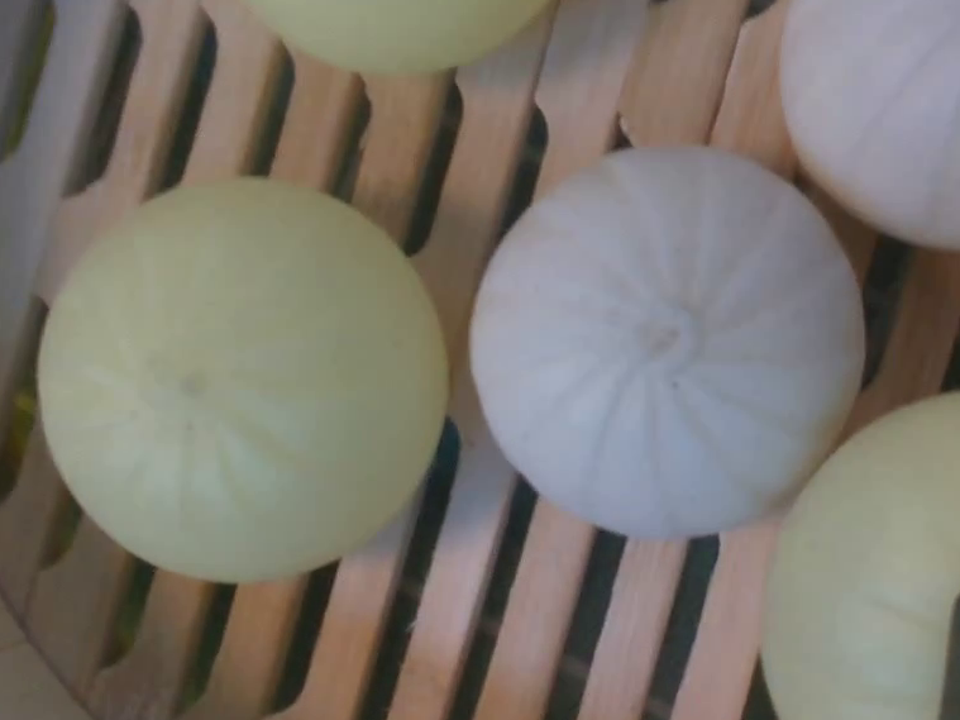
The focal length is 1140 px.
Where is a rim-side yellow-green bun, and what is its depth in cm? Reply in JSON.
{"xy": [240, 371], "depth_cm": 14.1}
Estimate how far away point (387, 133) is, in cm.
17.8
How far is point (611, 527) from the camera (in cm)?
15.1
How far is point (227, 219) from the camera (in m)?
0.146
